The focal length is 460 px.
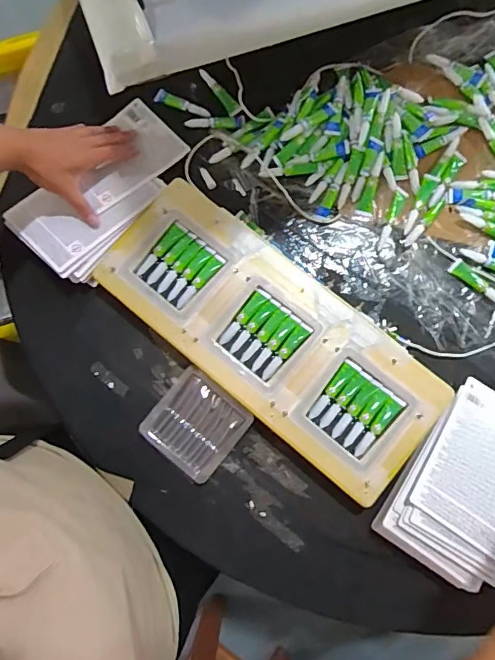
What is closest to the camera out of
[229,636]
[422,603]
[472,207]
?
[422,603]

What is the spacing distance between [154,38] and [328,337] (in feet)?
1.210

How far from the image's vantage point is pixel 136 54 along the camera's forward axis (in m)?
0.486

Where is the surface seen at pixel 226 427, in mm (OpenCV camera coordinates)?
(-26, 117, 551)

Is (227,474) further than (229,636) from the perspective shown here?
No

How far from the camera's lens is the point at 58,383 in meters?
0.581

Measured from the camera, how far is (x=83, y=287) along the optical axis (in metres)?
0.595

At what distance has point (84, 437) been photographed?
56.5 centimetres

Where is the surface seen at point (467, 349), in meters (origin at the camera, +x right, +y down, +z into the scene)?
(0.271, 0.024, 0.564)

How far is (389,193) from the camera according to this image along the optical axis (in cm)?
58.9

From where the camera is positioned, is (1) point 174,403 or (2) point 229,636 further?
(2) point 229,636

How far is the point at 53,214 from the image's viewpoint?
581 mm

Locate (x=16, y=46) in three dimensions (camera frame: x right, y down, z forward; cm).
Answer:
(-44.4, -54.4, 88.2)

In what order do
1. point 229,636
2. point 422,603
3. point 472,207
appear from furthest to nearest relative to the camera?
1. point 229,636
2. point 472,207
3. point 422,603

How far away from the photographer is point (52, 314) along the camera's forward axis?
59.0cm

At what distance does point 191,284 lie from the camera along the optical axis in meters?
0.560

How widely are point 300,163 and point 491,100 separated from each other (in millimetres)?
267

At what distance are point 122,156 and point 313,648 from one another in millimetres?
1311

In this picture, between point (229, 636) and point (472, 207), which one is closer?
point (472, 207)

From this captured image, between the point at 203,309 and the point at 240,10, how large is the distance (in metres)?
0.320

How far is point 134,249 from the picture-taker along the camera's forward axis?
57.1cm

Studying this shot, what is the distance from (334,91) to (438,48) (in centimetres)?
16.6

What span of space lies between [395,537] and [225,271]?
14.06 inches
